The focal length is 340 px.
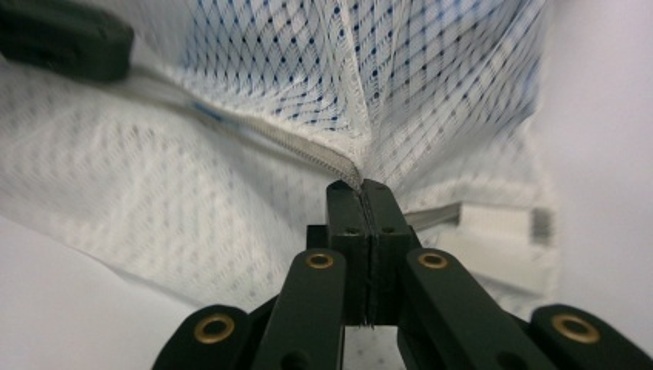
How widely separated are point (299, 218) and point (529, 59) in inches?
4.39

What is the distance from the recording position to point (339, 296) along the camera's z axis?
0.200 feet

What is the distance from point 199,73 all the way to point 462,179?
11.9 centimetres

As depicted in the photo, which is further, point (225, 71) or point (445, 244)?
point (225, 71)

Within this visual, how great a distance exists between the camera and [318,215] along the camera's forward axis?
4.58 inches

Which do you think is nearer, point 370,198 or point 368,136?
point 370,198

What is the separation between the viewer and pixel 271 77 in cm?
13.7

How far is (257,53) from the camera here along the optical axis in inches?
5.18

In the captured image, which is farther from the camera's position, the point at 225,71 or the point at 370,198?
the point at 225,71

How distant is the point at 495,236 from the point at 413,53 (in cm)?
7.6

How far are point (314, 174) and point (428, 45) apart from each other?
69 mm

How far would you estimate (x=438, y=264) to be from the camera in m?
0.07

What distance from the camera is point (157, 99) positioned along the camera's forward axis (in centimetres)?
14.5

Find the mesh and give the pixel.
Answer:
(308,70)

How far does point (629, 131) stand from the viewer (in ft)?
0.51

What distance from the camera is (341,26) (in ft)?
0.43

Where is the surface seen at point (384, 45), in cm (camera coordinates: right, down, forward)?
(2.3, -5.5, 13.2)

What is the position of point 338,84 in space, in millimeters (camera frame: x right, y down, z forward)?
(5, -38, 126)
